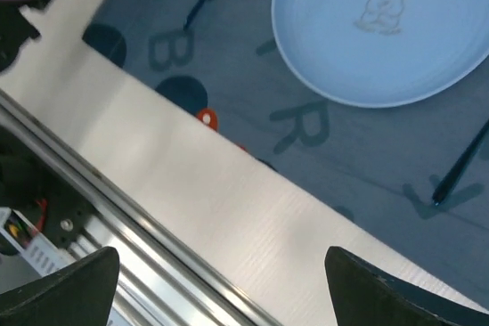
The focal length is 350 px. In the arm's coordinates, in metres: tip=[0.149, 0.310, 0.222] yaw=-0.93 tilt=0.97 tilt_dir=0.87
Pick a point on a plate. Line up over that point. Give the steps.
Plate: pixel (367, 48)
Spot straight below the gripper: (287, 239)
Gap right in the image ≈ 0.078 m
Gap up in the image ≈ 0.179 m
Image right, in the arm's axes = (cos(yaw), sin(yaw)) = (cos(-0.93), sin(-0.93)) = (0.598, -0.802)
Image up, in the arm's axes = (-sin(yaw), cos(yaw)) = (0.802, 0.598)
Move = gap right * image right + gap up * image up = 0.078 * (0.598, -0.802) + 0.179 * (0.802, 0.598) = (0.190, 0.044) m
New position = tip + move = (0.149, 0.310) + (0.190, 0.044) = (0.339, 0.354) m
Distance to move = sqrt(0.190^2 + 0.044^2) = 0.195 m
Lined up before the move (within 0.02 m)? 0.195 >= 0.02, so no
